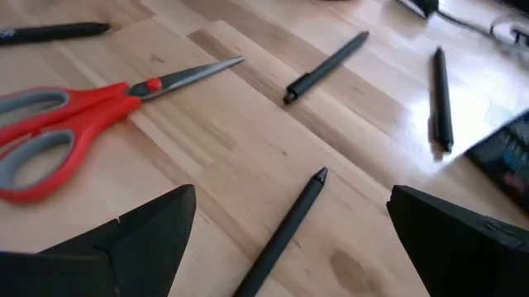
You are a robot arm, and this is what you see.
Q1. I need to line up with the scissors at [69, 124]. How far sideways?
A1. Left by 0.134 m.

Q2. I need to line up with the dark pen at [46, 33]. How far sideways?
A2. Left by 0.186 m.

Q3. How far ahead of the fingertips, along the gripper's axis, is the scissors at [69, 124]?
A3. ~0.064 m.

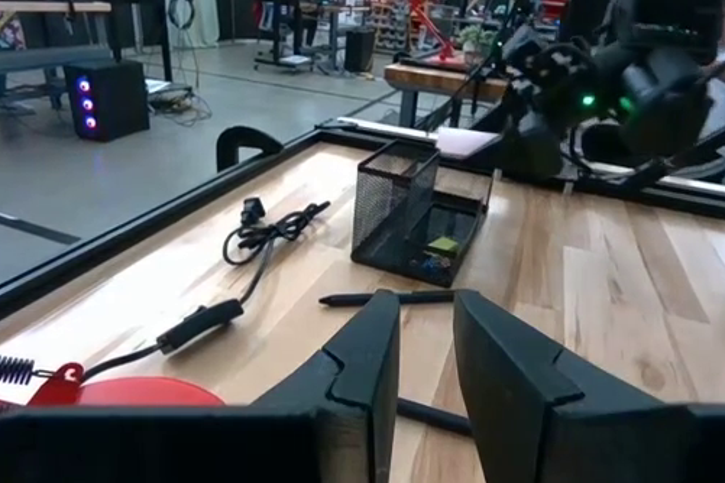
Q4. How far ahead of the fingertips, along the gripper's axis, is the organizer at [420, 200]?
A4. ~0.370 m.

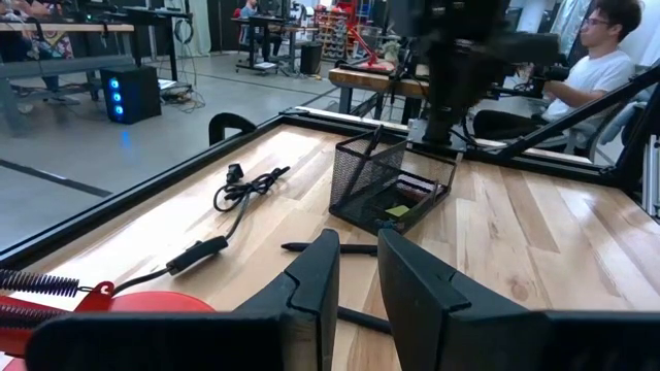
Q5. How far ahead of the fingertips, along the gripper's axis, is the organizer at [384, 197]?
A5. ~0.368 m.

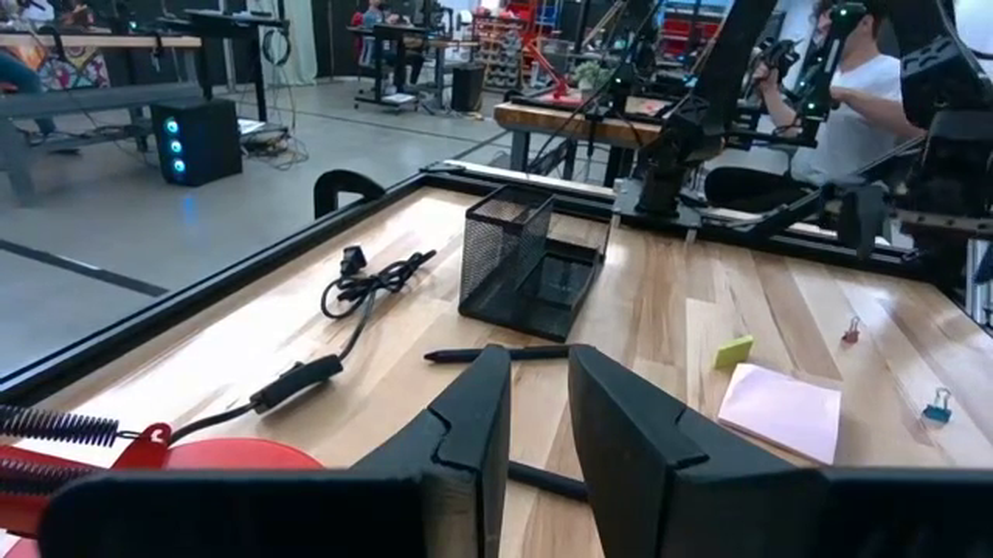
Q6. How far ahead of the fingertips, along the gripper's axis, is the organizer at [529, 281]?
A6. ~0.391 m.

